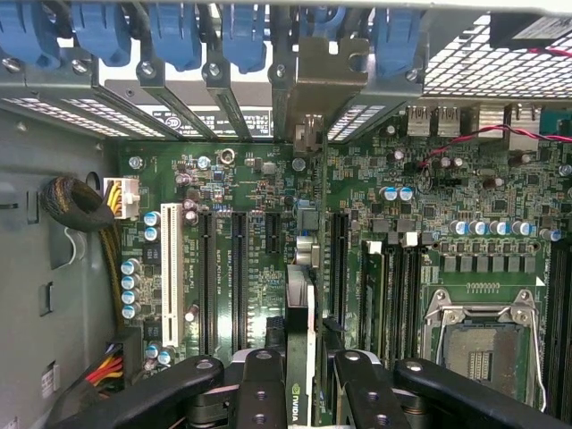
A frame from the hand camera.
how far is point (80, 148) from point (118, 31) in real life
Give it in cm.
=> My estimate is 11.1 centimetres.
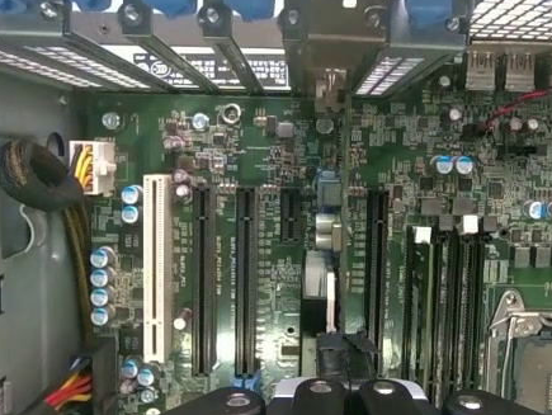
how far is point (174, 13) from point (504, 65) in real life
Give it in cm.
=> My estimate is 15.8 centimetres.
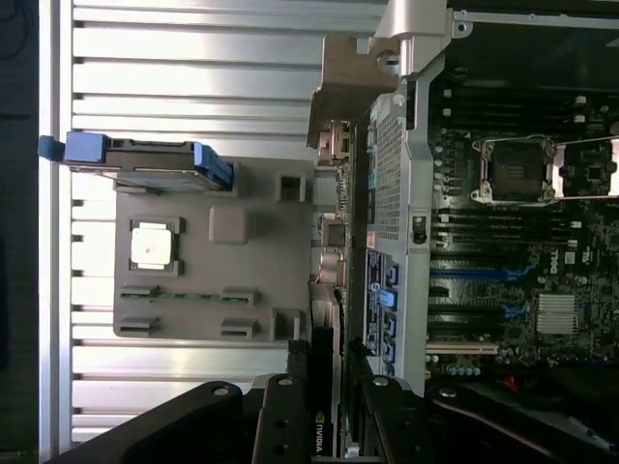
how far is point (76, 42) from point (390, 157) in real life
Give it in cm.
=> My estimate is 37.7 centimetres.
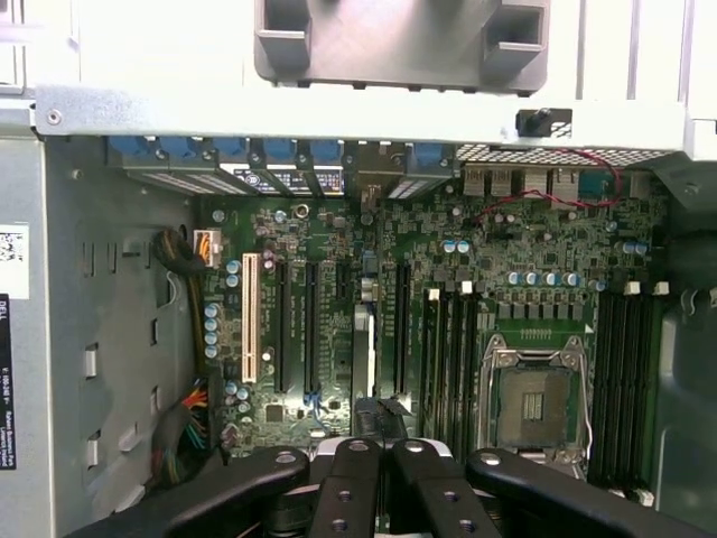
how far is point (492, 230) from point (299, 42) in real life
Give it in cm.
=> My estimate is 17.5 centimetres.
